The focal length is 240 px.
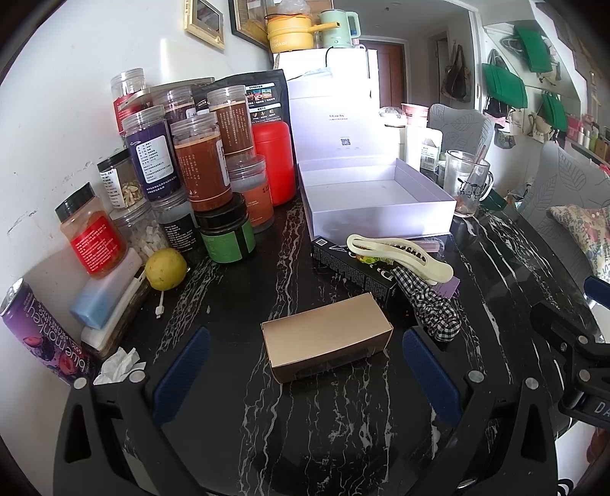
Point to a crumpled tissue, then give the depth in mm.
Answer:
[118,366], 173 mm

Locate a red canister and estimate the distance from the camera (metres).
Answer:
(275, 160), 0.376 metres

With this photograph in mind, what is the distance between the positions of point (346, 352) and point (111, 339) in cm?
26.8

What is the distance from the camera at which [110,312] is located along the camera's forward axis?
205 millimetres

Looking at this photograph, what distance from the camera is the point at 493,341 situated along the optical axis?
17.4 centimetres

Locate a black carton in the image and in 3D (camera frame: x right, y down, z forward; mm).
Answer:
(351, 269), at (52, 12, 254)

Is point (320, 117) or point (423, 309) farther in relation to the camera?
point (320, 117)

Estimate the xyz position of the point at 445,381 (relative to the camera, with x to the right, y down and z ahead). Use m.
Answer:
(0.050, 0.044, 0.064)

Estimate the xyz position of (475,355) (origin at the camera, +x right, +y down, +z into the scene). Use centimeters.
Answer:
(16.9, 9.5, 16.9)

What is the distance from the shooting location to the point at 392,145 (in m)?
0.459

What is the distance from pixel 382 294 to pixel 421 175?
27.2 cm

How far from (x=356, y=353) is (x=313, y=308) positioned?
79 millimetres

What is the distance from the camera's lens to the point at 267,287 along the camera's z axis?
27.3cm

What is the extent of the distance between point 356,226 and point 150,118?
29.5 centimetres

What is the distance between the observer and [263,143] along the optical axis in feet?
1.150

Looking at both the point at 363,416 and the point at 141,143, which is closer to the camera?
the point at 363,416

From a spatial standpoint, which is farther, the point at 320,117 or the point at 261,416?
the point at 320,117

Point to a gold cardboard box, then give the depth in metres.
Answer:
(328, 336), 0.173 metres

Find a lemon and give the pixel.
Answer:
(166, 269)

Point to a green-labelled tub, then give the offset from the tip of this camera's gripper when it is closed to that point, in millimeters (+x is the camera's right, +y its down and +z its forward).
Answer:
(227, 237), offset (-96, -61, 153)

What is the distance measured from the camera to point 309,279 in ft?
0.909

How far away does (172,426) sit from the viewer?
144 millimetres

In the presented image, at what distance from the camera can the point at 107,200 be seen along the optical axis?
9.58 inches
